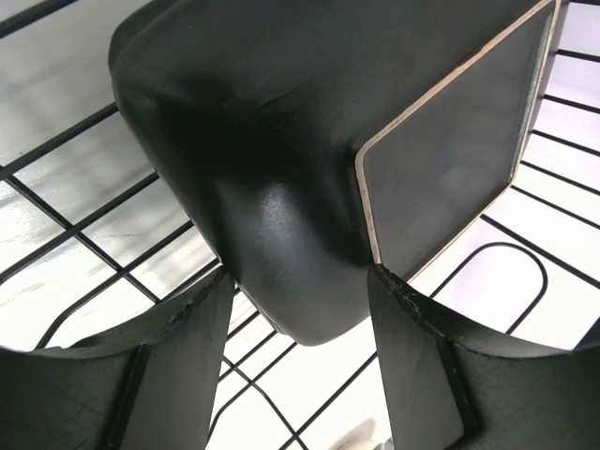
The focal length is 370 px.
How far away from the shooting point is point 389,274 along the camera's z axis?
0.127 meters

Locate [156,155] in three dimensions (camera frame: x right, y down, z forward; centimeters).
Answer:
(-3.9, -1.9, 9.8)

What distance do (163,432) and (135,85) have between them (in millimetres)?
79

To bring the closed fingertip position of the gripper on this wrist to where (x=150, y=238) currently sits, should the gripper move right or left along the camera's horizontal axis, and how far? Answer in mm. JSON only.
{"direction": "left", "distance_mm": 65}

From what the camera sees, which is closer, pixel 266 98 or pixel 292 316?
pixel 266 98

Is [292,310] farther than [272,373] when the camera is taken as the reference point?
No

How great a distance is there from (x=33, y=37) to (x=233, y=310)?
160 mm

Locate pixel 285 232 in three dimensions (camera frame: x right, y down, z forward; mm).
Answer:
(-6, 1, 118)

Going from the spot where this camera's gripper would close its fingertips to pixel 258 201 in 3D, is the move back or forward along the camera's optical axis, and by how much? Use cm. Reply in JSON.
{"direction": "back", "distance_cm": 4.3}

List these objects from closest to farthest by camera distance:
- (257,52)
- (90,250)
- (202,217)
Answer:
(257,52), (202,217), (90,250)

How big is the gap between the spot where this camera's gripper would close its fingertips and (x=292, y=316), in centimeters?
1.9

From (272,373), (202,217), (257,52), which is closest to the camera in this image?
(257,52)

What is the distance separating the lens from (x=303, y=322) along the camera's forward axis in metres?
0.157

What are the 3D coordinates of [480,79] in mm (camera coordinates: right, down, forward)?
(65, -54, 133)

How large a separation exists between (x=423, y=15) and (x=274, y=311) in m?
0.113

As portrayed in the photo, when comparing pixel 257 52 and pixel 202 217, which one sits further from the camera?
pixel 202 217

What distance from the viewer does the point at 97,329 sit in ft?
0.545

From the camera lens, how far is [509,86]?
14.8 centimetres

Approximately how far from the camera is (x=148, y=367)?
2.75 inches

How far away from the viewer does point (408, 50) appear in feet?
0.349

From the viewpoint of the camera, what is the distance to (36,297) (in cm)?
14.0

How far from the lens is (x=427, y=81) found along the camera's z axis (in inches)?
4.57

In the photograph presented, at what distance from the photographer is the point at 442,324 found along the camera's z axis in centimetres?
8.4

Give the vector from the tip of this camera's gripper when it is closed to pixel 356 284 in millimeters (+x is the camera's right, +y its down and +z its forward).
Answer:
(25, 7, 9)

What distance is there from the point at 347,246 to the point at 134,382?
0.294 feet

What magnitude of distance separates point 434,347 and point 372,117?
68mm

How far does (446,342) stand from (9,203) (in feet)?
0.443
